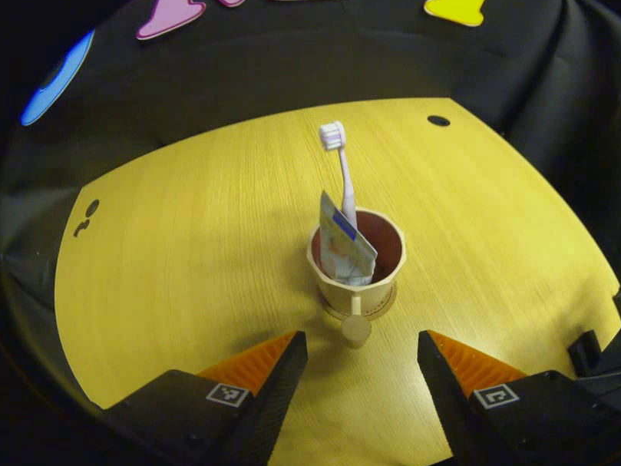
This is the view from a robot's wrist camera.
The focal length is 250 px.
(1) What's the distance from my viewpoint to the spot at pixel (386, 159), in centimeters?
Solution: It's roughly 38 centimeters from the lens.
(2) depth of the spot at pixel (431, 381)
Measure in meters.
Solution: Roughly 0.09 meters from the viewpoint.
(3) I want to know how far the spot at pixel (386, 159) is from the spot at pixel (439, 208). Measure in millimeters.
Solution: They're about 136 millimeters apart.
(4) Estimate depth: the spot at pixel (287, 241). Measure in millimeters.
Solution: Maybe 313 millimeters.
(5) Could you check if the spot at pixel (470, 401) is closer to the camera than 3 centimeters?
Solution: No.
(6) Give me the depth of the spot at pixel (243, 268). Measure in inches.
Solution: It's about 12 inches away.
